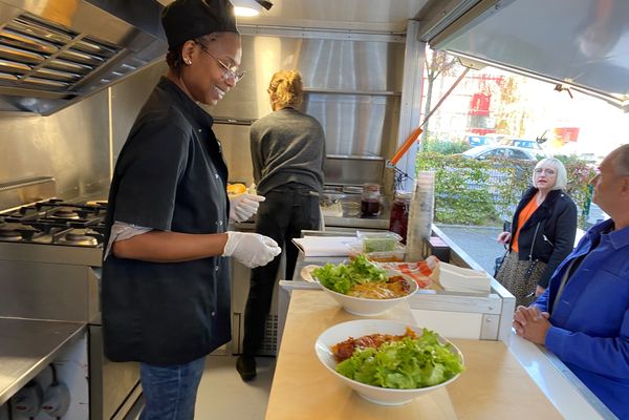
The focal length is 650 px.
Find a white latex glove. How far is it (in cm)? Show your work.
Position in the image: (251, 248)
Endpoints: (225, 244), (279, 253)
Apparent size = √((279 − 225)² + (253 − 244)²) = 55 px
Real size ≈ 14.2 cm
Depth = focal length × real size / apparent size = 650 × 14.2 / 55 = 167.8 cm
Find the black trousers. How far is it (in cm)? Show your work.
Position in the image: (282, 230)
Endpoints: (244, 354), (299, 184)
Apparent size = √((299 − 244)² + (354 − 184)²) = 179 px
Real size ≈ 82.6 cm
Depth = focal length × real size / apparent size = 650 × 82.6 / 179 = 299.9 cm
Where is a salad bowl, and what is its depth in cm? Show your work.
Position in the image: (368, 330)
Endpoints: (317, 338), (451, 382)
Apparent size = √((451 − 317)² + (382 − 338)²) = 141 px
Real size ≈ 28.1 cm
Depth = focal length × real size / apparent size = 650 × 28.1 / 141 = 129.5 cm
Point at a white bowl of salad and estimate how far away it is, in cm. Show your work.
Position in the image: (388, 359)
Endpoints: (315, 349), (462, 370)
Apparent size = √((462 − 315)² + (370 − 349)²) = 148 px
Real size ≈ 27.3 cm
Depth = focal length × real size / apparent size = 650 × 27.3 / 148 = 119.9 cm
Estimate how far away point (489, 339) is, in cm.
173.3
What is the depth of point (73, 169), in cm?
288.3
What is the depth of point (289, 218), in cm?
298.6
